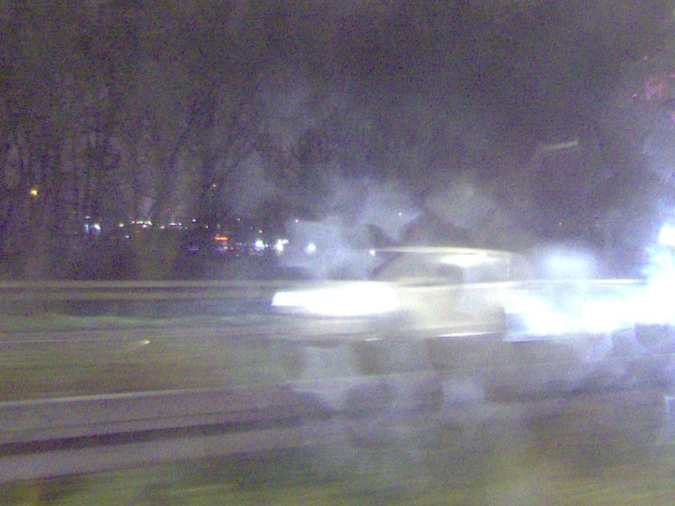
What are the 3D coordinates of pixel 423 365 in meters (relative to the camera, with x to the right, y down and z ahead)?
(0.44, 0.54, 4.01)

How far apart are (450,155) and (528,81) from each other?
5.90 meters

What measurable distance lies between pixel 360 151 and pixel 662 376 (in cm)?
3490

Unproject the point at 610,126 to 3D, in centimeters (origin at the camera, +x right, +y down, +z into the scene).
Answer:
(1027, -458, 2951)

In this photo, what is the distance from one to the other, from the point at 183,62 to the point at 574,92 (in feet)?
56.9

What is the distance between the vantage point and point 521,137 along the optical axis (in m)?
34.0

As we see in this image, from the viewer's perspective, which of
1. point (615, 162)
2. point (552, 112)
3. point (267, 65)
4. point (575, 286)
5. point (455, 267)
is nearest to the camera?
point (455, 267)

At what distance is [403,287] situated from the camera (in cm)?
1088

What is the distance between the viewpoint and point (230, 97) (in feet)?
58.1

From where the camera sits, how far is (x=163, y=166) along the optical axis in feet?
61.5

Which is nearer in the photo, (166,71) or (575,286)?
(166,71)

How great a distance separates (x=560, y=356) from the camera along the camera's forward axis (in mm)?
4422

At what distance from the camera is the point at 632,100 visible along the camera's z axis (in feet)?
78.5

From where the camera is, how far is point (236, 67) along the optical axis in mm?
18025

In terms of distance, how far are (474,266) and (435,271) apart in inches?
45.0

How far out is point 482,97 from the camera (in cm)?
3171

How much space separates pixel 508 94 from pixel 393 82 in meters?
6.37

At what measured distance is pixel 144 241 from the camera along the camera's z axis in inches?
739

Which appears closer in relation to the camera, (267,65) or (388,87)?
(267,65)

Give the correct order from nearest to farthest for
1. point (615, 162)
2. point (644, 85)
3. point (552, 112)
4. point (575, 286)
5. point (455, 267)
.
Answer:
point (455, 267) < point (575, 286) < point (644, 85) < point (552, 112) < point (615, 162)

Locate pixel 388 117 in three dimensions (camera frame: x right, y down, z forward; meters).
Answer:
(1.96, -4.97, 30.50)

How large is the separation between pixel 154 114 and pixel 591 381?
15.4m

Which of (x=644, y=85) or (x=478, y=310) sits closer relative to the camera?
(x=478, y=310)
